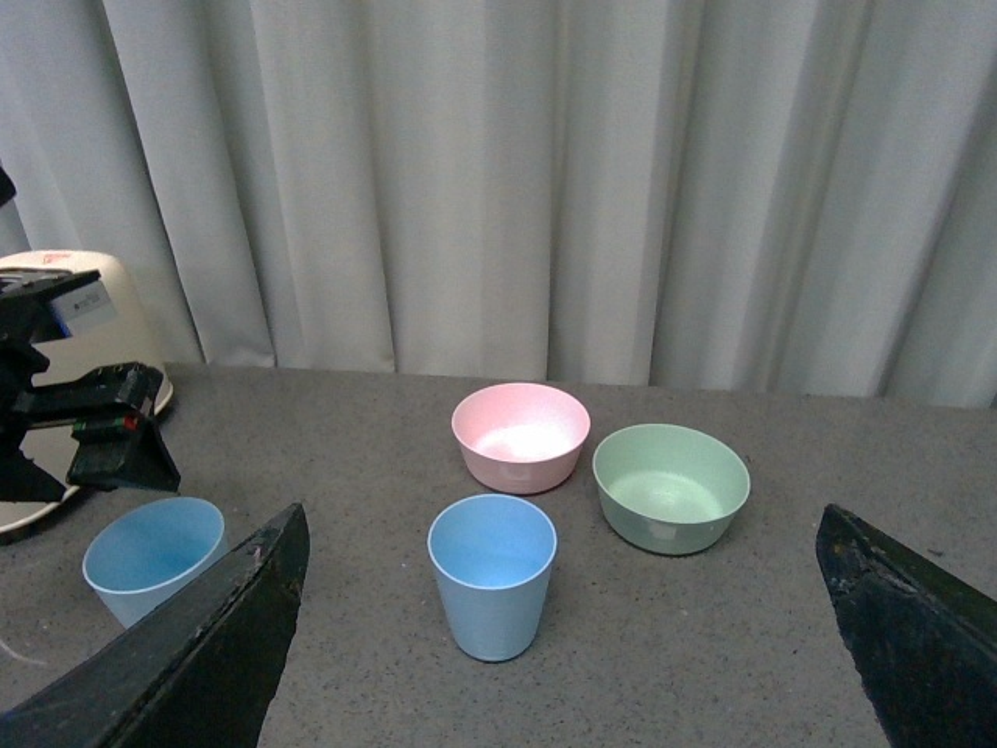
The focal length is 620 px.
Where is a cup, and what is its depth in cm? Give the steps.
Pixel: (493, 544)
Endpoints: (467, 652), (503, 494)
Apparent size = sqrt((503 - 467)^2 + (652 - 494)^2) = 162 px
Actual size: about 9.8 cm
Distance = focal length * actual size / apparent size = 620 * 9.8 / 162 = 37.5 cm
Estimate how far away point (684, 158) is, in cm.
58.7
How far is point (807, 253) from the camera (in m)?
0.64
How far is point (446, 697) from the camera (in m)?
0.37
